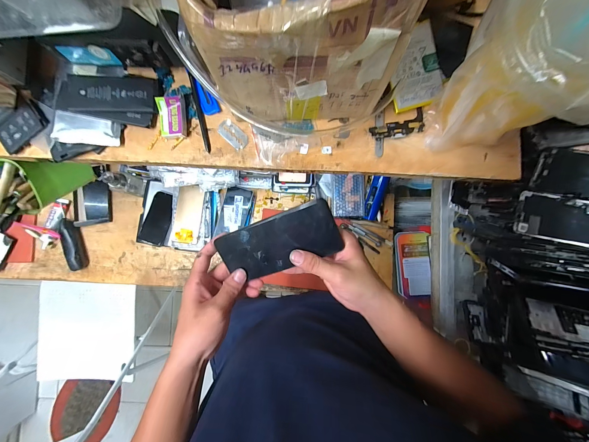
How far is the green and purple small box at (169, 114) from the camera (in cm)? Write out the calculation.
Edges: (171, 95), (171, 138)
Actual size across the view ≈ 5.2 cm
Size in the image = 138 - 95 = 43 px
Focal length ≈ 250 px
Distance = focal length * actual size / size in the image = 250 * 5.2 / 43 = 30.2 cm
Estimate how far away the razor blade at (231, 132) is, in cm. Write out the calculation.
Edges: (220, 123), (245, 146)
Actual size across the view ≈ 4.3 cm
Size in the image = sqrt((245 - 220)^2 + (146 - 123)^2) = 34 px
Distance = focal length * actual size / size in the image = 250 * 4.3 / 34 = 31.6 cm
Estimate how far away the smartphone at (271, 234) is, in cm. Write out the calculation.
Edges: (224, 264), (335, 223)
Actual size across the view ≈ 15.4 cm
Size in the image = sqrt((335 - 224)^2 + (264 - 223)^2) = 118 px
Distance = focal length * actual size / size in the image = 250 * 15.4 / 118 = 32.6 cm
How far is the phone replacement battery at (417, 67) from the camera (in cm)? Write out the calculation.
Edges: (417, 23), (417, 107)
Actual size across the view ≈ 9.9 cm
Size in the image = 107 - 23 = 84 px
Distance = focal length * actual size / size in the image = 250 * 9.9 / 84 = 29.5 cm
